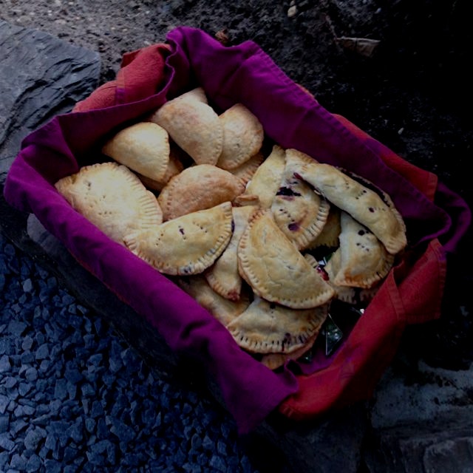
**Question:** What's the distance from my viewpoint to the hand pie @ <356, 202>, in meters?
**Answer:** 0.714 meters.

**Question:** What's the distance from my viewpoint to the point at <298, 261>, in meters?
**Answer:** 0.693 meters.

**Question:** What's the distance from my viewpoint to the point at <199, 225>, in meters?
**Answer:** 0.715 meters.

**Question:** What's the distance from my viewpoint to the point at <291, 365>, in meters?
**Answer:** 0.689 meters.

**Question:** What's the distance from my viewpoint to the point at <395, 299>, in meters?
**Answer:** 0.668 meters.

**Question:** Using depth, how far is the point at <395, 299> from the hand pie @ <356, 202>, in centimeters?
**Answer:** 9.8 centimeters.

